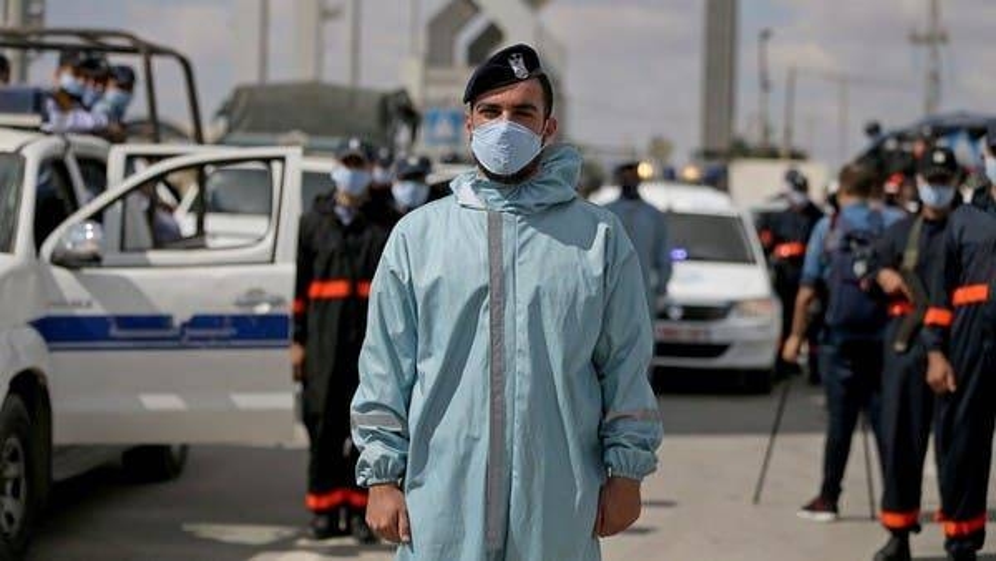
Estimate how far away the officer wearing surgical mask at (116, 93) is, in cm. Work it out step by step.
Endpoints: (129, 66), (106, 118)
Physical size ~ 38.2 cm
Size in the image = sqrt((129 - 106)**2 + (118 - 66)**2) = 57 px
Focal length ~ 1920 px
Depth = focal length * physical size / size in the image = 1920 * 38.2 / 57 = 1286.7 cm
